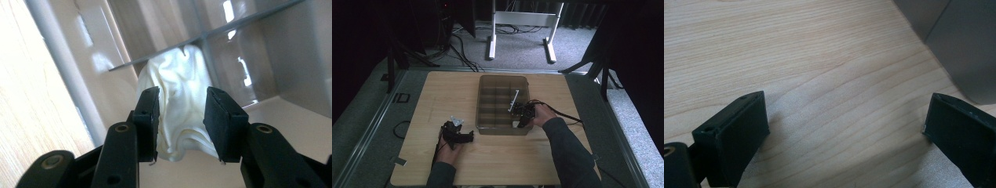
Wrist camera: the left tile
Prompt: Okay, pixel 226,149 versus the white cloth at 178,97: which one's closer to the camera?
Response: pixel 226,149

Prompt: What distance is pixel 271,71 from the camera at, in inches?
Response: 6 in

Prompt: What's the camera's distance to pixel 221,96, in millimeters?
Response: 88 mm

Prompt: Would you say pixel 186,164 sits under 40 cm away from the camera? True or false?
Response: true

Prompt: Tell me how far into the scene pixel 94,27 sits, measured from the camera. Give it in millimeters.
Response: 143 mm

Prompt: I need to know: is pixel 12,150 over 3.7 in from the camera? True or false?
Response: true

